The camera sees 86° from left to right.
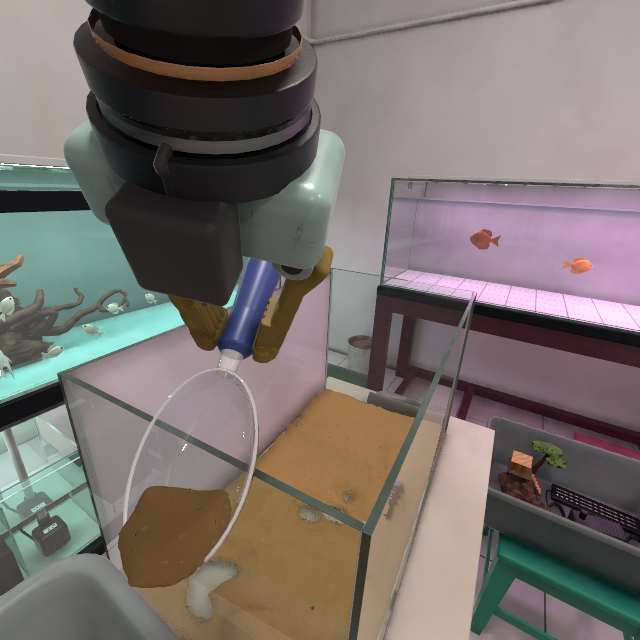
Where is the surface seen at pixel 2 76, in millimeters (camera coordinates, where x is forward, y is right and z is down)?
(908, -847, -649)

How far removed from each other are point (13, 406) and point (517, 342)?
201.7cm

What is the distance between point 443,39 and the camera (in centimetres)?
159.4

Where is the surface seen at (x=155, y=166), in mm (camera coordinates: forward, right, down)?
(86, -42, -39)

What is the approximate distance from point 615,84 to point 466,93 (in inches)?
22.10

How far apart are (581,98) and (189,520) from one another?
1.974m

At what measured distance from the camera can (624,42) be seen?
4.280ft

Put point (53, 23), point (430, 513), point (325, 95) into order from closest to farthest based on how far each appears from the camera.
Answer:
1. point (430, 513)
2. point (53, 23)
3. point (325, 95)

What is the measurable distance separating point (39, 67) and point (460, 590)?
157.2cm

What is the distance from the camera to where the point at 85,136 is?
0.343 feet

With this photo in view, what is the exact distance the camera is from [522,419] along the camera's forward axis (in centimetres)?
181.0

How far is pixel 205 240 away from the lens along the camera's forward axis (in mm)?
93

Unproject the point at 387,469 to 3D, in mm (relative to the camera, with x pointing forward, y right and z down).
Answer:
(690, 137, 303)

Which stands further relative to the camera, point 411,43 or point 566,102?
point 411,43

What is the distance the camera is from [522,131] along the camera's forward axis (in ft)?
5.059

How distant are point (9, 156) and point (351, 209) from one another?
164.1cm

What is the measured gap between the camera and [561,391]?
1769 mm

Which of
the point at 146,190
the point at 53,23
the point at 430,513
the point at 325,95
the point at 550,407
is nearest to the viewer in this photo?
the point at 146,190

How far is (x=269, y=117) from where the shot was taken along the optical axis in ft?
0.286

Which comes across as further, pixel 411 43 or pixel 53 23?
pixel 411 43

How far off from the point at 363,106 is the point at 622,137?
1182 mm

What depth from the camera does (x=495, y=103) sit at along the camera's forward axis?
5.128 ft
